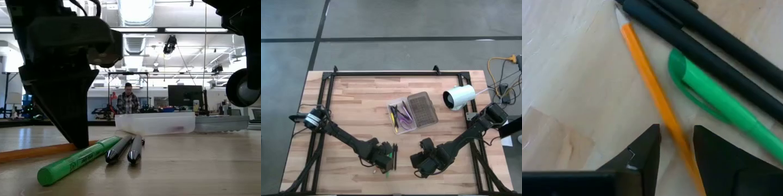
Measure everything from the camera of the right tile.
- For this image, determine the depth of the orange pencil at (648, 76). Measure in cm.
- 9.9 cm
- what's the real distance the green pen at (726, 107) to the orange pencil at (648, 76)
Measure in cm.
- 4.5 cm
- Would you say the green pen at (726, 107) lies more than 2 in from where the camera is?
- Yes
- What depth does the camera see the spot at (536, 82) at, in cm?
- 10.0 cm
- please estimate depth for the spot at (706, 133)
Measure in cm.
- 9.0 cm
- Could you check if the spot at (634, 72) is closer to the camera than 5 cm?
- No
